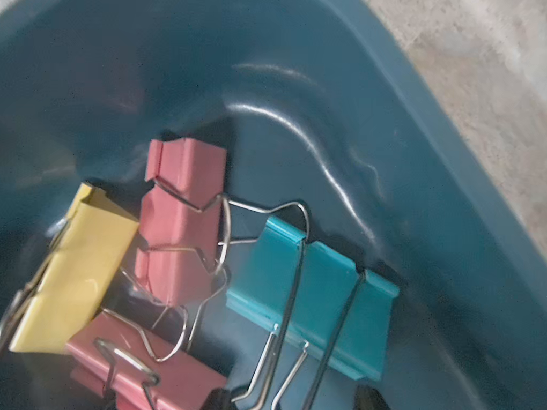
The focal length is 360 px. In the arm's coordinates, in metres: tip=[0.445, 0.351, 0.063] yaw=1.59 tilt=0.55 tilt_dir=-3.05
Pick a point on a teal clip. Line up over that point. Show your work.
Teal clip: pixel (311, 297)
Spot straight below the gripper: (299, 355)
Offset right in the picture ~ 0.004 m
Offset up in the picture ~ 0.022 m
Picture right, in the arm's axes = (cos(yaw), sin(yaw)) = (cos(1.59), sin(1.59)) = (-0.019, 1.000)
Picture up, in the arm's axes = (-sin(yaw), cos(yaw)) = (-1.000, -0.019)
Move = offset right * picture right + offset up * picture up = 0.004 * (-0.019, 1.000) + 0.022 * (-1.000, -0.019) = (-0.022, 0.004) m
New position = tip + move = (0.445, 0.351) + (-0.022, 0.004) = (0.423, 0.355) m
Distance to move = sqrt((-0.022)**2 + 0.004**2) = 0.022 m
Lined up already (within 0.02 m)? 0.022 >= 0.02, so no
